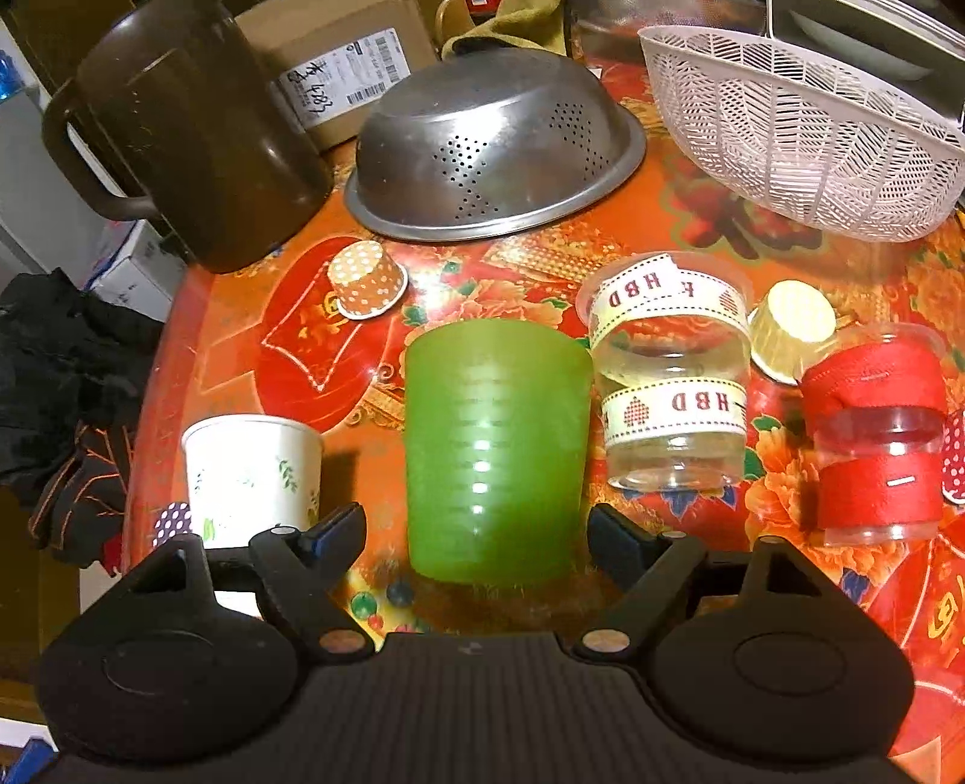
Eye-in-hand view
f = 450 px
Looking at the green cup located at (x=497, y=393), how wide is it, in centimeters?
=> ~6.5 centimeters
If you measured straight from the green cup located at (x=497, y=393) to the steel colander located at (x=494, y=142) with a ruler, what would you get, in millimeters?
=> ~206 millimeters
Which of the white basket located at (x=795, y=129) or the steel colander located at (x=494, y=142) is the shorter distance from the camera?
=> The white basket
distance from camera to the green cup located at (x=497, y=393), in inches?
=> ~5.8 inches
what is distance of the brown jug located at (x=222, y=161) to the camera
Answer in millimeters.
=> ~284 millimeters
